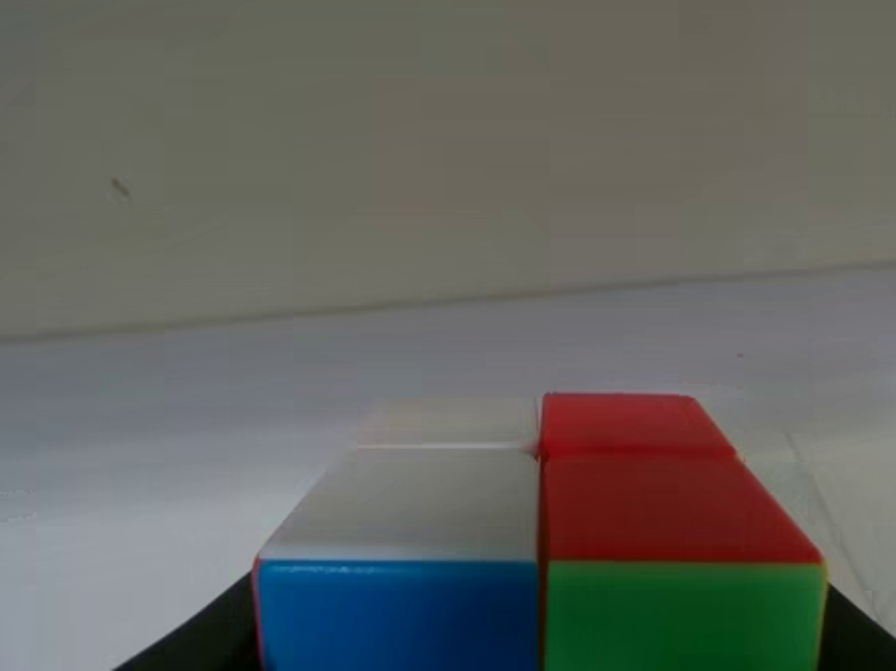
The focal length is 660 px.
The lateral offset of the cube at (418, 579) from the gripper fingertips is 0.011 m to the left.
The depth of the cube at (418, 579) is 0.059 m.
